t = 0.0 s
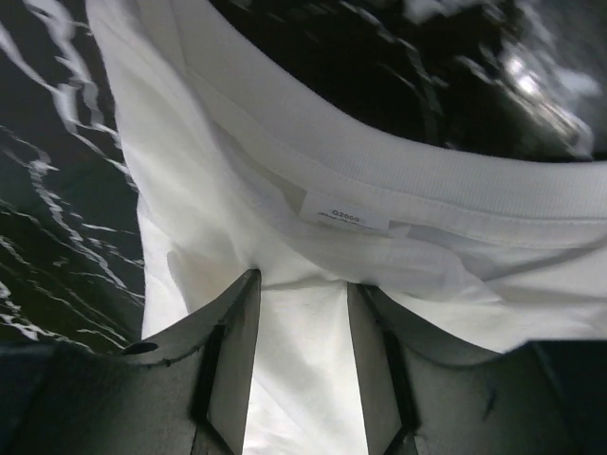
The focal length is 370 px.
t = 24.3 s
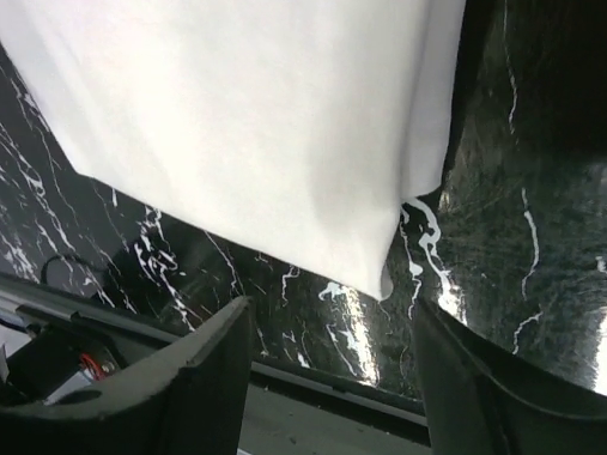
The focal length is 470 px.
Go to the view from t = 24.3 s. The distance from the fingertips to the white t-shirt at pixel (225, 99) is 95 millimetres.
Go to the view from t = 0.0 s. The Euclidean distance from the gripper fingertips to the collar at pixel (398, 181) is 57 millimetres.
